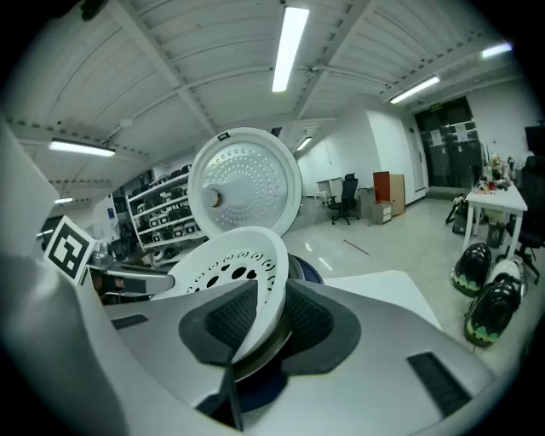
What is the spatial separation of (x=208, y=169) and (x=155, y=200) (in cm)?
334.1

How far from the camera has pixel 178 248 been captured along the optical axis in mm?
2902

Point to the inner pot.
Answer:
(272, 347)

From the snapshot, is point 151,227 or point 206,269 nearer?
point 206,269

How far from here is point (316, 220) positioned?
3.19m

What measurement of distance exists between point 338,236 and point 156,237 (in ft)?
12.98

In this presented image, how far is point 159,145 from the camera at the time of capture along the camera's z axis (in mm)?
2219

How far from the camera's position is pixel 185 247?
119.52 inches

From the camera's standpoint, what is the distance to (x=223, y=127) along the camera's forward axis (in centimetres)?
253.4

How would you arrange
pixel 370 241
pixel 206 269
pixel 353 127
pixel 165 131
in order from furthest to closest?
pixel 353 127
pixel 165 131
pixel 370 241
pixel 206 269

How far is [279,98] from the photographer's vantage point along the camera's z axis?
79.48 inches

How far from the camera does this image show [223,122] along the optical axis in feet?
7.85

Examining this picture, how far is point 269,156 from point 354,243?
2.08m

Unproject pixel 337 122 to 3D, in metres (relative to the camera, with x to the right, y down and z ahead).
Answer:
(1.812, -2.520, 2.793)

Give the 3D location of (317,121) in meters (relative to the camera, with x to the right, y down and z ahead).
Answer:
(1.228, -2.481, 2.837)

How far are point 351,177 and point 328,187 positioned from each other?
1.15m

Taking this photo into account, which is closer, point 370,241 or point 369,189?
point 370,241

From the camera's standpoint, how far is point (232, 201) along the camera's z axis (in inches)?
10.91
